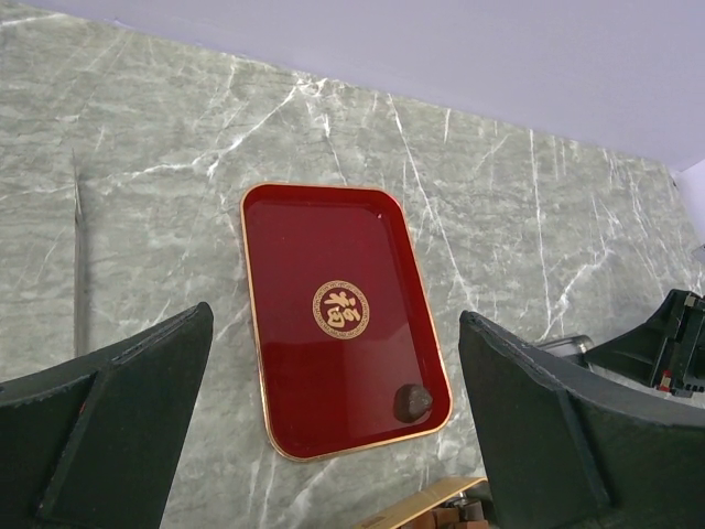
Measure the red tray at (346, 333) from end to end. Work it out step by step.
Actual span ≈ 24.1 cm
Opposite edges: (314, 186), (365, 446)
Apparent span = sqrt((365 - 314)^2 + (446 - 186)^2) = 265 px
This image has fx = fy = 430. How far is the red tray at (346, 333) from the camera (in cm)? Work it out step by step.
Depth = focal length * actual span / apparent span = 430 * 24.1 / 265 = 39.1 cm
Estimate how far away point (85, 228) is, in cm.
33.7
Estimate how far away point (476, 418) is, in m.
0.127
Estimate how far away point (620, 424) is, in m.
0.060
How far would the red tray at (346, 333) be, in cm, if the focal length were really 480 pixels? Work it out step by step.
Depth = focal length * actual span / apparent span = 480 * 24.1 / 265 = 43.7 cm
